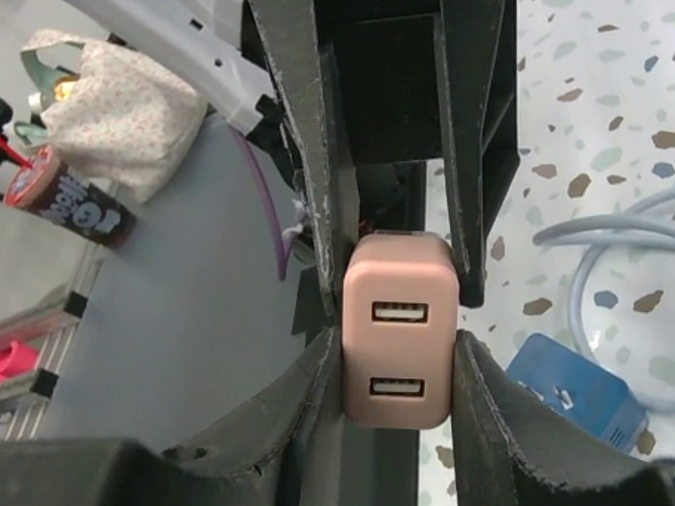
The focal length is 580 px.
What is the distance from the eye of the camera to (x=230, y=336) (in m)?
0.567

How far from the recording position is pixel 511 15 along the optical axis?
0.163 meters

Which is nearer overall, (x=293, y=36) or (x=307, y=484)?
(x=307, y=484)

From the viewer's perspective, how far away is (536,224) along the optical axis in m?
0.412

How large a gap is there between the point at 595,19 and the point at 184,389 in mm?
501

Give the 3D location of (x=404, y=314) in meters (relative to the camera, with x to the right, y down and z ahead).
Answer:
(0.015, 0.013, 0.127)

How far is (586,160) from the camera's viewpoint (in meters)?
0.412

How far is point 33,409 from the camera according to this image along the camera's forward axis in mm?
745

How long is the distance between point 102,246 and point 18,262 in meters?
1.598

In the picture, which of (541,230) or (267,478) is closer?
(267,478)

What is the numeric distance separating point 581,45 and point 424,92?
0.374 m

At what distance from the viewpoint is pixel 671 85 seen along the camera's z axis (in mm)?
399

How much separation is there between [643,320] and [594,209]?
3.65 inches

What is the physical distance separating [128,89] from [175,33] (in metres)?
0.427

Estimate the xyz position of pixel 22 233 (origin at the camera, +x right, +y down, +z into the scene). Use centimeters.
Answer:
(-114.1, -7.1, 225.7)

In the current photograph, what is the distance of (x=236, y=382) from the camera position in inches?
20.65

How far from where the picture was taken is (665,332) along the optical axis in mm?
314

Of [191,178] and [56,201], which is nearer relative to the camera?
[56,201]

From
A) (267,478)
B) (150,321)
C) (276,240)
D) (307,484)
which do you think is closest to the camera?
(267,478)

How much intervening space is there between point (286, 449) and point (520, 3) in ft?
1.919

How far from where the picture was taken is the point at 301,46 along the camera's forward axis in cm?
15.0

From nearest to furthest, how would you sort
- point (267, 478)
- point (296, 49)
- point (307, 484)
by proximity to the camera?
point (267, 478) < point (307, 484) < point (296, 49)

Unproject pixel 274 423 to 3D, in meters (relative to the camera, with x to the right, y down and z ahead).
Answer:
(-0.009, 0.025, 0.087)
